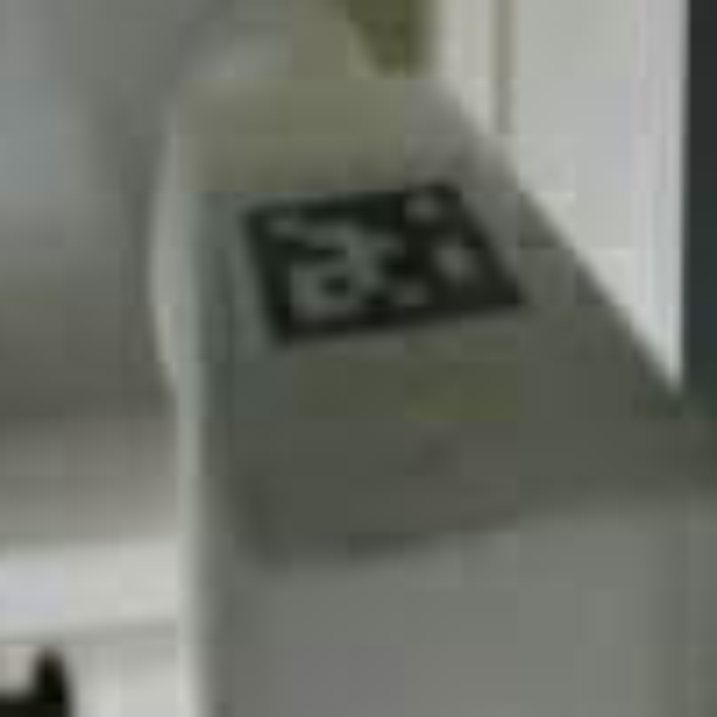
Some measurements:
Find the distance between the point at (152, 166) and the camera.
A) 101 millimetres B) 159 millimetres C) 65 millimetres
B
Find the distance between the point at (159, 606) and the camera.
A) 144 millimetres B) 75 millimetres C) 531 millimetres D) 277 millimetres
A
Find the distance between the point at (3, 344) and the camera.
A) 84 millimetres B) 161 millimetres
B
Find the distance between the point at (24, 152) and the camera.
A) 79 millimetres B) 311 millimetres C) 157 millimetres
C
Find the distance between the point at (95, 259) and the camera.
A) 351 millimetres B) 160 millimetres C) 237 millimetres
B
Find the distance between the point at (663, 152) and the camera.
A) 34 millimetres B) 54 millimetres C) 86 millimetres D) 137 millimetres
D
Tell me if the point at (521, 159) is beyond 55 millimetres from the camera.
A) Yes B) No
A
